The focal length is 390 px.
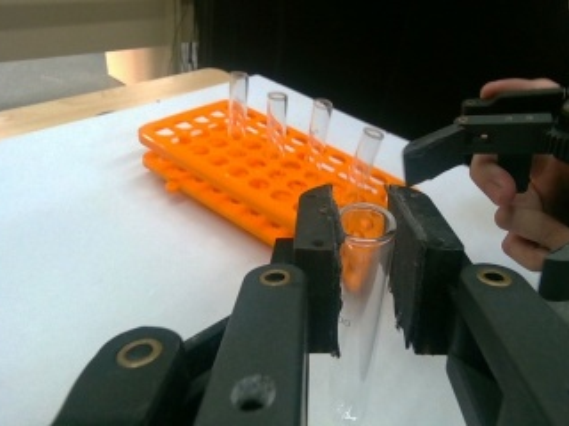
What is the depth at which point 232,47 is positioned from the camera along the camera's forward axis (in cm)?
144.2

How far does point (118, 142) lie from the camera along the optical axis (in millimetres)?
428

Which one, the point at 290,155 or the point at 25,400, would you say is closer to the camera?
the point at 25,400

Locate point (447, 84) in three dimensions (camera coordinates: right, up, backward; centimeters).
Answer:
(44.6, 35.3, -101.6)

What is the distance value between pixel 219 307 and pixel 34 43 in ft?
5.255

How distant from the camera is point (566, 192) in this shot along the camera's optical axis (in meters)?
0.214

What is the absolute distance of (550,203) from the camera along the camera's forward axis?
8.56 inches

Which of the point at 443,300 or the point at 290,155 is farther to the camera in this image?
the point at 290,155

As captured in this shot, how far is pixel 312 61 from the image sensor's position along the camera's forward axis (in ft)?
4.282

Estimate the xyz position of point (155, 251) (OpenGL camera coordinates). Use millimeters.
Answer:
(-100, -30, -312)

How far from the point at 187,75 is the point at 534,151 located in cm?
58.4

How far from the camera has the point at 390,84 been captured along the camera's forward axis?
3.713 ft

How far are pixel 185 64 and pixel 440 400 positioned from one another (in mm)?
1895

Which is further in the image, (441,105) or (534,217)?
(441,105)

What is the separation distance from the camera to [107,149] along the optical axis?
41.5cm

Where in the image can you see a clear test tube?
(360, 293)

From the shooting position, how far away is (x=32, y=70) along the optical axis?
2.139 m

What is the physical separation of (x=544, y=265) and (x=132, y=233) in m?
0.289
